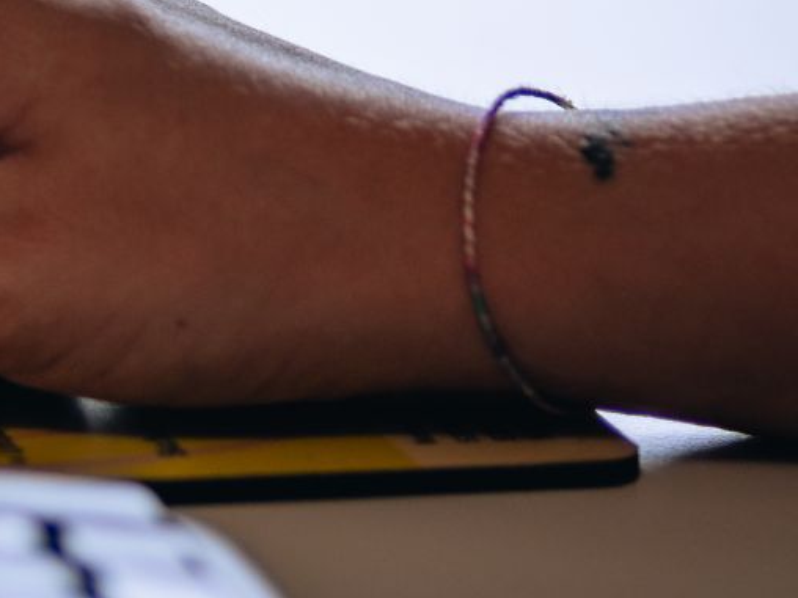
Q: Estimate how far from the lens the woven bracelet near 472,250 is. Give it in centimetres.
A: 73.9 centimetres.
